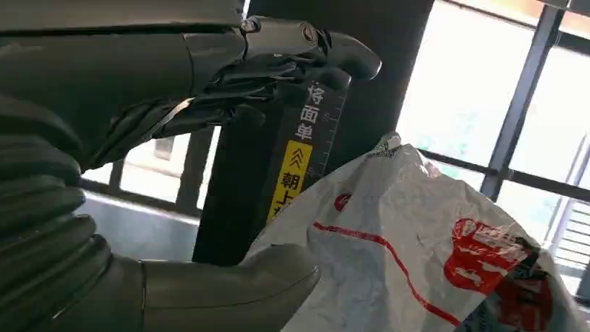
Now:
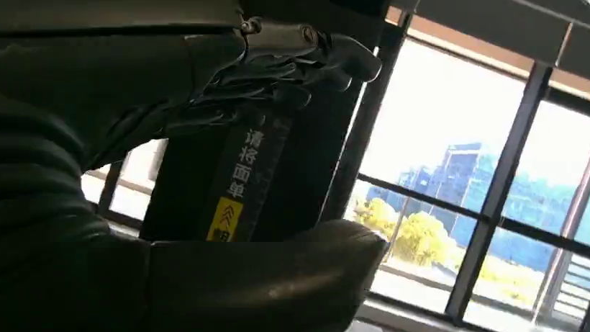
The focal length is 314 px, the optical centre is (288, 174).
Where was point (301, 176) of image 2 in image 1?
[371, 114]
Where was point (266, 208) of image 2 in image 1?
[336, 149]
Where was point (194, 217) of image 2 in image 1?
[262, 163]
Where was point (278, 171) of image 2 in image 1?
[347, 109]
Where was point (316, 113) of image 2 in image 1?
[386, 46]
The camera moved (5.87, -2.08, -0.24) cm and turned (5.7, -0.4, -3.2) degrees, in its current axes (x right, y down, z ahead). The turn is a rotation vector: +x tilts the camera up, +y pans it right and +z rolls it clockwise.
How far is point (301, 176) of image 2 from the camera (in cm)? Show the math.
Match in image 1: (371, 114)
Lens distortion: small
Without the rotation = (371, 114) rotated by (-5.7, 0.4, 3.2) degrees = (375, 150)
Disparity in x = 375 - 301 = 74 px
Pixels from centre = 375 - 288 = 87 px
Depth = (focal length * move right - pixels from centre * move ahead) / disparity = (314 * 5.87 - 87 * (-0.24)) / 74 = (1843.18 - (-20.88)) / 74 = 1864.06 / 74 = 25.2 cm
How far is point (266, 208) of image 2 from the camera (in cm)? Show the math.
Match in image 1: (336, 149)
Lens distortion: small
Without the rotation = (336, 149) rotated by (-5.7, 0.4, 3.2) degrees = (339, 183)
Disparity in x = 339 - 266 = 73 px
Pixels from centre = 339 - 288 = 51 px
Depth = (focal length * move right - pixels from centre * move ahead) / disparity = (314 * 5.87 - 51 * (-0.24)) / 73 = (1843.18 - (-12.24)) / 73 = 1855.42 / 73 = 25.4 cm
